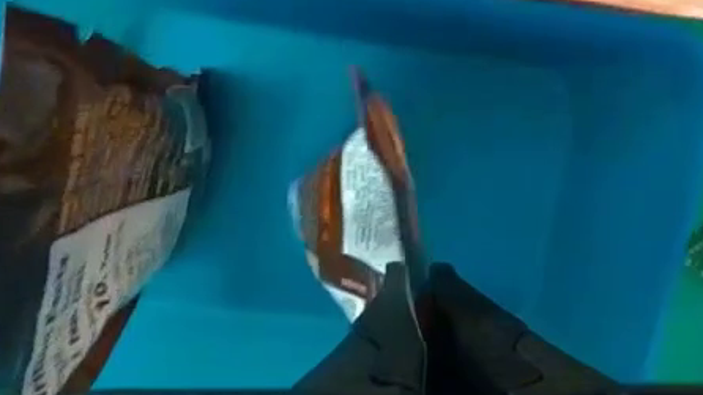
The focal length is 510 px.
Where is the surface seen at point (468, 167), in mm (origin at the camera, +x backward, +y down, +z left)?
(-201, -12, -47)

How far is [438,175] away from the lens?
0.200 metres

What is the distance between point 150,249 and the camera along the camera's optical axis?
0.436 ft

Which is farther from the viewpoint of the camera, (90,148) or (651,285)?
(651,285)

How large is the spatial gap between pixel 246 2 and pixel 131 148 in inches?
3.42

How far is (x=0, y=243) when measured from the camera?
0.075 meters

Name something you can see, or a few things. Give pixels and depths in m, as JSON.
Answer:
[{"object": "dark brown-orange packet", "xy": [355, 221], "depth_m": 0.131}]

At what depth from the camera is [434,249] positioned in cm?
20.6

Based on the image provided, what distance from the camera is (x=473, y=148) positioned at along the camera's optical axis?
0.199m

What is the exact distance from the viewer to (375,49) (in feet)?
0.621

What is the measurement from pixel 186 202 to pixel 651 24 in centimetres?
13.9

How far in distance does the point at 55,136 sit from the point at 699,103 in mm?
151

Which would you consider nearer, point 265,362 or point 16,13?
point 16,13

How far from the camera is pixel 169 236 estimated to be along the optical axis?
0.147 m

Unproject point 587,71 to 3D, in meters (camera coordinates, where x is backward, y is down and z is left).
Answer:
(-0.185, -0.047, -0.087)

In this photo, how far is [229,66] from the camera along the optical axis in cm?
18.7

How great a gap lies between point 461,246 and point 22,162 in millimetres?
162

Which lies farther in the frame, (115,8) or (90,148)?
(115,8)
